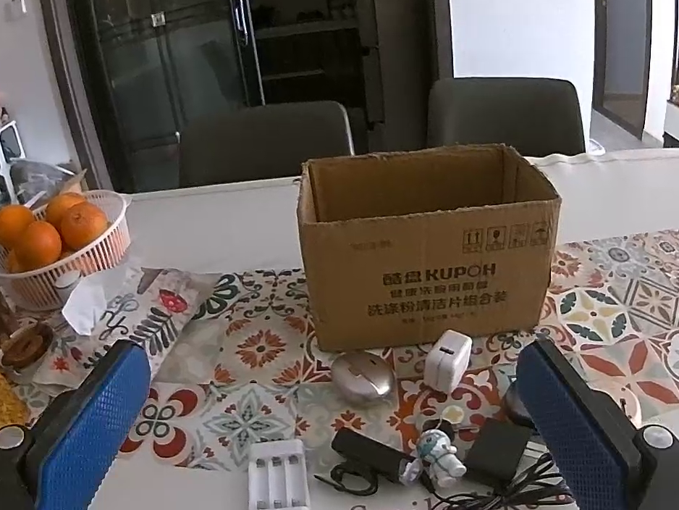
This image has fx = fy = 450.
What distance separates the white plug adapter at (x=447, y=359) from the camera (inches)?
It's roughly 14.1 in from the lens.
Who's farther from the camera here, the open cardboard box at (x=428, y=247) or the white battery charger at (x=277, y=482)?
The open cardboard box is the more distant one.
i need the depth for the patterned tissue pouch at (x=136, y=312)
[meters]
Around 0.430 m.
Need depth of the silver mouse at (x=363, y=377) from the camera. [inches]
Somewhere near 14.7 in.
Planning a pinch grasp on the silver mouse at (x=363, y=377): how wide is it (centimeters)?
About 5.7 cm across.
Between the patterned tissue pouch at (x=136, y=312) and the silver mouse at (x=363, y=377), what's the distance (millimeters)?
Straight line: 244 mm.
